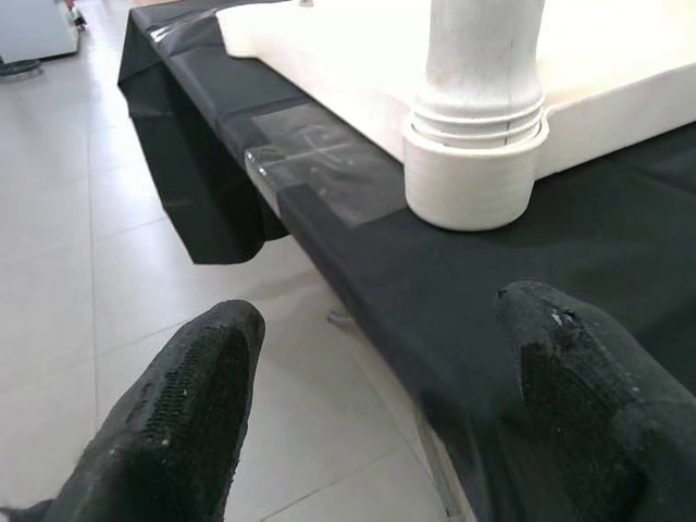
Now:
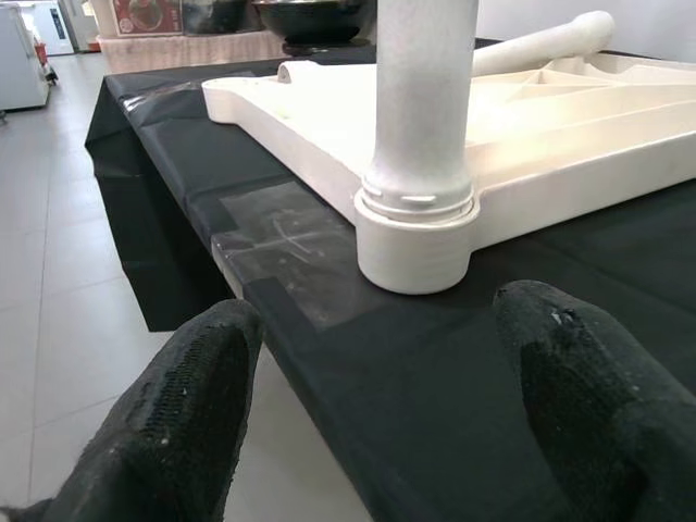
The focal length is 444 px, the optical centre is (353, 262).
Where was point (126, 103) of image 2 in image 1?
[154, 35]
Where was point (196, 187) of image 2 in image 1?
[227, 108]
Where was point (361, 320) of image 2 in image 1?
[391, 218]
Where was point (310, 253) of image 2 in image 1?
[340, 162]
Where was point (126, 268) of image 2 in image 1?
[167, 207]
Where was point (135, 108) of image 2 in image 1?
[163, 38]
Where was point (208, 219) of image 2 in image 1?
[240, 136]
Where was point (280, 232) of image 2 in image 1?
[310, 144]
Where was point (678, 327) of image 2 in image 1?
out of view
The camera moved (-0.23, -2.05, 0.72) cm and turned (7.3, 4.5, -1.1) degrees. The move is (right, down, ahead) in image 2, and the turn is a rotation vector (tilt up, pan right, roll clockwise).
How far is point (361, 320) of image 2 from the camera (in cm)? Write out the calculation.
Match in image 1: (391, 218)
Lens distortion: small
Corrected for the turn = (391, 218) rotated by (-7.3, -4.5, 1.1) degrees = (356, 275)
Parallax in y = 275 - 320 = -45 px
Pixels from centre = 275 - 262 = 13 px
Depth = (focal length * move down - pixels from centre * move ahead) / parallax = (444 * (-2.05) - 13 * 0.72) / (-45) = (-910.2 - 9.36) / (-45) = -919.56 / (-45) = 20.4 cm
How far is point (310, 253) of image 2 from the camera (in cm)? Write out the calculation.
Match in image 1: (340, 162)
Lens distortion: small
Corrected for the turn = (340, 162) rotated by (-7.3, -4.5, 1.1) degrees = (307, 219)
Parallax in y = 219 - 253 = -34 px
Pixels from centre = 219 - 262 = -43 px
Depth = (focal length * move down - pixels from centre * move ahead) / parallax = (444 * (-2.05) - (-43) * 0.72) / (-34) = (-910.2 - (-30.96)) / (-34) = -879.24 / (-34) = 25.9 cm
